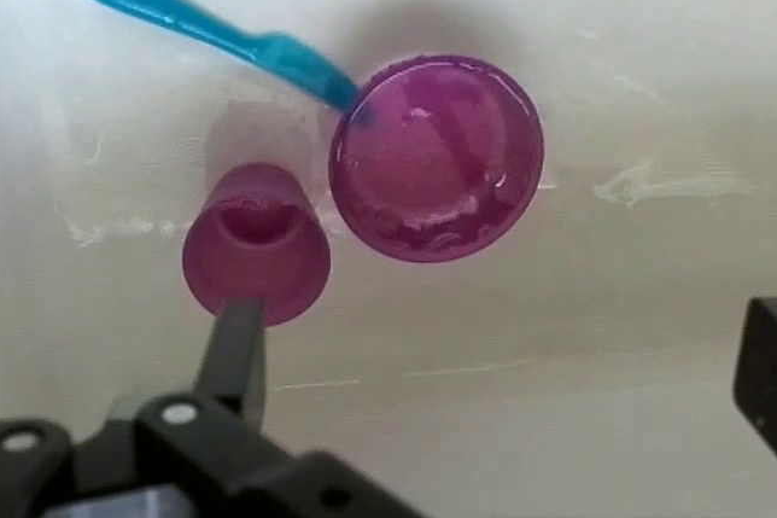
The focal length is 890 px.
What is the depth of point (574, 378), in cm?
58.1
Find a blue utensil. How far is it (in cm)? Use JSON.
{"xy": [192, 24], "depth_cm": 48.1}
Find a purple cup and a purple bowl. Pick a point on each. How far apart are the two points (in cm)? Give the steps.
Purple cup: pixel (256, 249), depth ≈ 51.7 cm
Purple bowl: pixel (438, 157), depth ≈ 52.0 cm
Difference across the image ≈ 11.9 cm
Depth difference = 52.0 − 51.7 = 0.3 cm
Distance = √(difference across the image² + depth difference²) = √(11.9² + 0.3²) = 11.9 cm
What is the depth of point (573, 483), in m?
0.53
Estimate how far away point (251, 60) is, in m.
0.49
